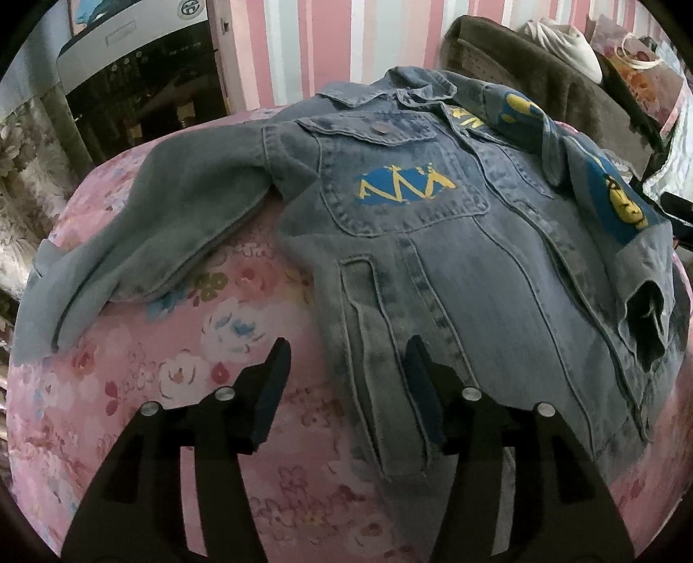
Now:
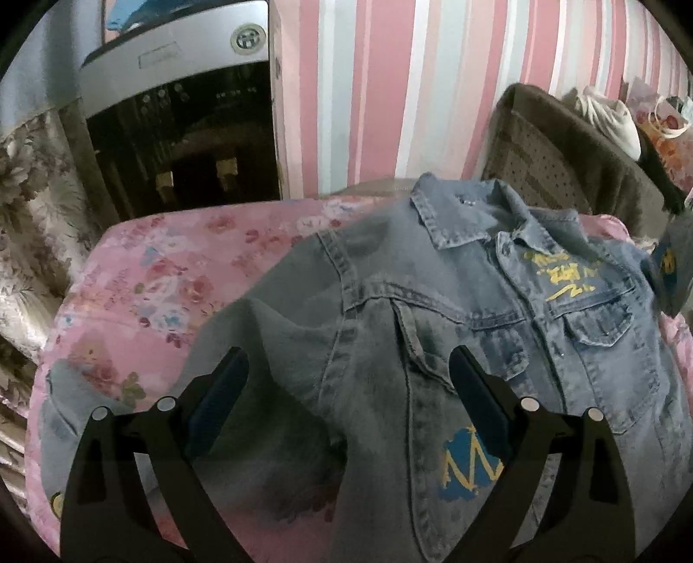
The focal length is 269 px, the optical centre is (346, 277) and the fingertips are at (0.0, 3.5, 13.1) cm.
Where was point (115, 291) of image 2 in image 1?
[90, 202]
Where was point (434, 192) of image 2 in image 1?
[337, 84]
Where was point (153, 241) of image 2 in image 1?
[121, 165]
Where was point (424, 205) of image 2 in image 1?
[331, 91]
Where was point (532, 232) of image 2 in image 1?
[429, 90]
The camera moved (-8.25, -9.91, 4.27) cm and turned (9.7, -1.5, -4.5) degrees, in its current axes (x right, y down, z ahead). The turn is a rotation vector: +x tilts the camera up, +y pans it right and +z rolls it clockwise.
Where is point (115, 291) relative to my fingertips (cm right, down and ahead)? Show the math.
Same point in image 1: (90, 202)
Lens distortion: too large to triangulate
Depth by eye ~ 20.0 cm
Right of the camera ~ -23.8 cm
Down from the camera ~ 1.4 cm
Offset = (right, down, depth) - fingertips = (-23.8, 1.4, 20.0) - (0.0, 3.5, 13.1) = (-23.8, -2.1, 6.9) cm
Would the fingertips close on that exact spot? no
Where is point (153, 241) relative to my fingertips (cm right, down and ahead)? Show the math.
Same point in image 1: (121, 165)
Lens distortion: too large to triangulate
Depth by eye ~ 25.2 cm
Right of the camera ~ -22.5 cm
Down from the camera ~ -4.3 cm
Offset = (right, down, depth) - fingertips = (-22.5, -4.3, 25.2) - (0.0, 3.5, 13.1) = (-22.5, -7.8, 12.1) cm
Would the fingertips close on that exact spot? no
